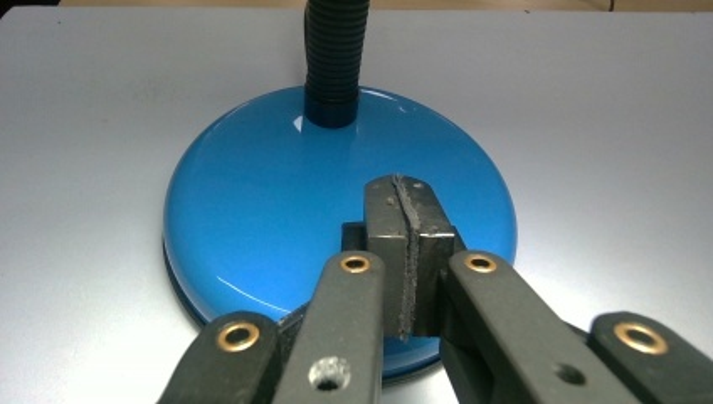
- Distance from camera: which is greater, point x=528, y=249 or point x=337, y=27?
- Point x=528, y=249
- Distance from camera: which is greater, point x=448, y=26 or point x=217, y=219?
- Point x=448, y=26
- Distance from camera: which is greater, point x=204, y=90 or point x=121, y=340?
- Point x=204, y=90
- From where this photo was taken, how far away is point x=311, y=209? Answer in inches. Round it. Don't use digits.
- Five inches
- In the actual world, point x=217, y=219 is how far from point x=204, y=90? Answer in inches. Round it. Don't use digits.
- Five inches
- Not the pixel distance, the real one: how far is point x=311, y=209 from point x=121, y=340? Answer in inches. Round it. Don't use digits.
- Three inches
